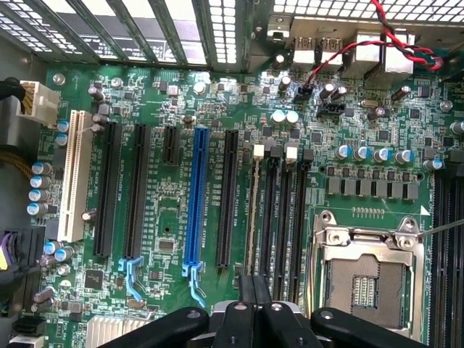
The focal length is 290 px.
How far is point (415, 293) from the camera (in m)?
0.188
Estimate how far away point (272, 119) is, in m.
0.193
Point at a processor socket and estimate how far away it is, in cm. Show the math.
Pixel: (365, 279)
Edge pixels: (310, 271), (424, 279)
Apparent size = √((424 - 310)² + (279 - 271)²) = 114 px
Physical size ≈ 7.6 cm
Distance = focal length × physical size / apparent size = 290 × 7.6 / 114 = 19.3 cm
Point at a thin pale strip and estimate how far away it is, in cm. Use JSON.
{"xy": [253, 210], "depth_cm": 19.3}
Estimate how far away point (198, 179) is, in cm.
19.0
